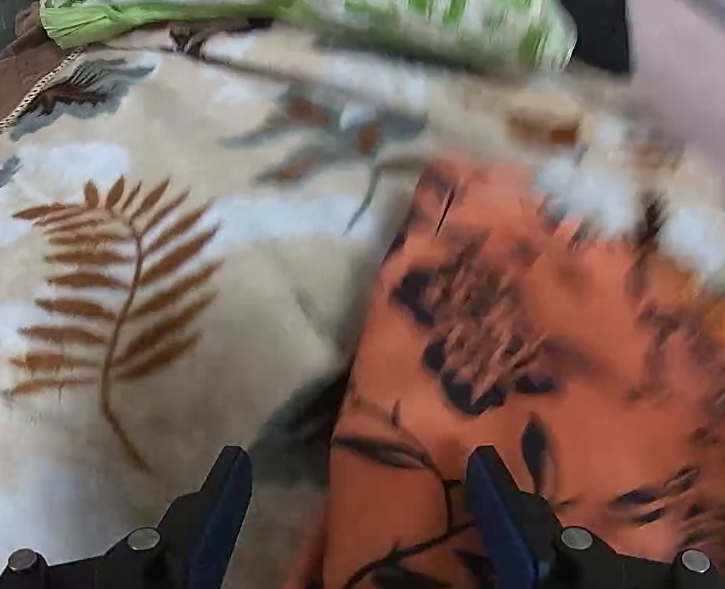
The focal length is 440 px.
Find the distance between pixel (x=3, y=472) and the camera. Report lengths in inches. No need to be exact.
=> roughly 5 in
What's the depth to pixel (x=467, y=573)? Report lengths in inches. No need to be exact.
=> roughly 4 in
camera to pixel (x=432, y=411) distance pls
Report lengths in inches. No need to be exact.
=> roughly 5 in
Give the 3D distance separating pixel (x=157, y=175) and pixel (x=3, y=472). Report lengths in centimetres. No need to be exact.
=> roughly 19 cm
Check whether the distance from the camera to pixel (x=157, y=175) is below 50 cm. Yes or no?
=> yes
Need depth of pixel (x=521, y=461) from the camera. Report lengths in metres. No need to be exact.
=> roughly 0.13 m
